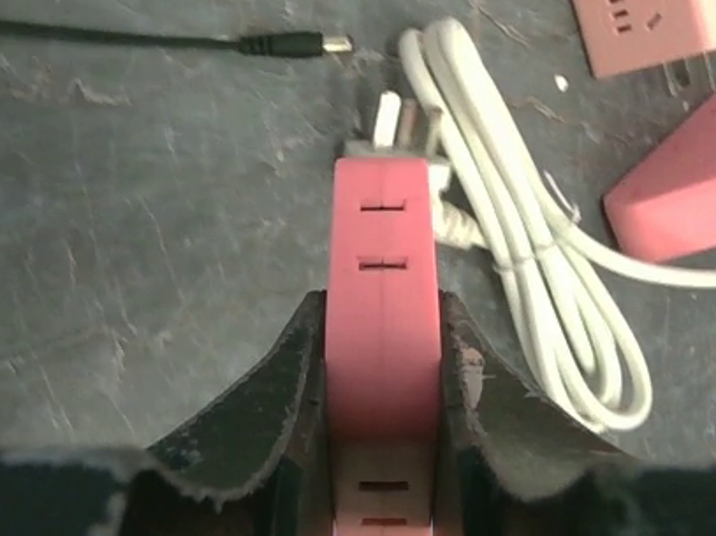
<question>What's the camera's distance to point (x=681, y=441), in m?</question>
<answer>0.367m</answer>
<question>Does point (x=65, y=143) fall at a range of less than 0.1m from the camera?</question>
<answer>no</answer>
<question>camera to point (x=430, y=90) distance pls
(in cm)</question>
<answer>24.4cm</answer>
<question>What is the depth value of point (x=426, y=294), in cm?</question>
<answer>11.8cm</answer>
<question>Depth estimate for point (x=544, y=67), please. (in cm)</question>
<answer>31.2cm</answer>
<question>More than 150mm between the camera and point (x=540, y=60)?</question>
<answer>yes</answer>
